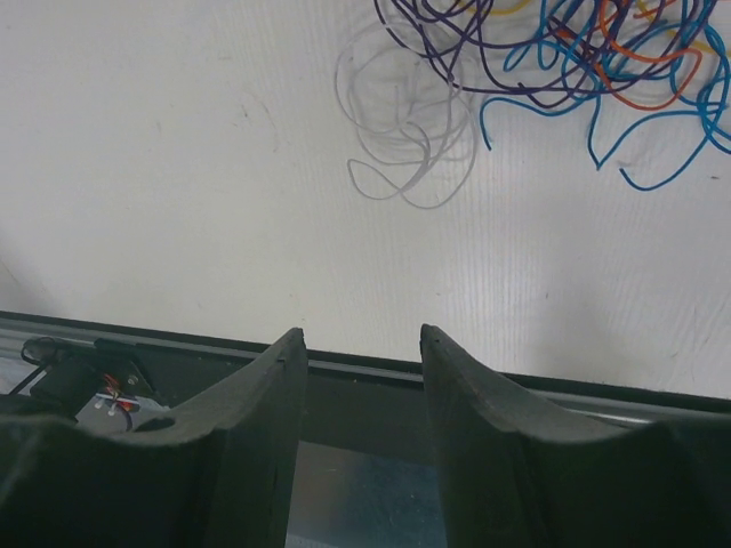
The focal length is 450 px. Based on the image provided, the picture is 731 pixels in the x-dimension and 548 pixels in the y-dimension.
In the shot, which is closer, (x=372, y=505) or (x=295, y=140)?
(x=295, y=140)

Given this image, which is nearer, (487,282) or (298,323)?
(487,282)

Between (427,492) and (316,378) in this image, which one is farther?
(427,492)

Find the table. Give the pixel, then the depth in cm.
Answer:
(171, 171), 35.4 cm

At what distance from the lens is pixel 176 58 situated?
29.5cm

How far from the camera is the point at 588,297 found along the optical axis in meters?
0.317

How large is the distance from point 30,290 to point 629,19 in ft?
2.069

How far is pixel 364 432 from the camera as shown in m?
0.500

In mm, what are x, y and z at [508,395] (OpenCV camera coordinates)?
(28, 23, 86)

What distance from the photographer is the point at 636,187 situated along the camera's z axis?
0.840ft

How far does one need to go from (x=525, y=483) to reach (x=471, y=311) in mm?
307

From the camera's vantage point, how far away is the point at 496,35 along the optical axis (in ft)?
0.770

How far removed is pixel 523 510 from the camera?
60 mm

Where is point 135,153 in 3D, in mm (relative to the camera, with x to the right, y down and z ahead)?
(-183, -99, 354)

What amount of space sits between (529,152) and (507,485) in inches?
9.54

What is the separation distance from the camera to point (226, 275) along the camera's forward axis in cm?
41.1

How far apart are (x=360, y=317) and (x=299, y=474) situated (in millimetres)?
332

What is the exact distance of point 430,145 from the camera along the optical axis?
280 millimetres

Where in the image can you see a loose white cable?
(411, 126)
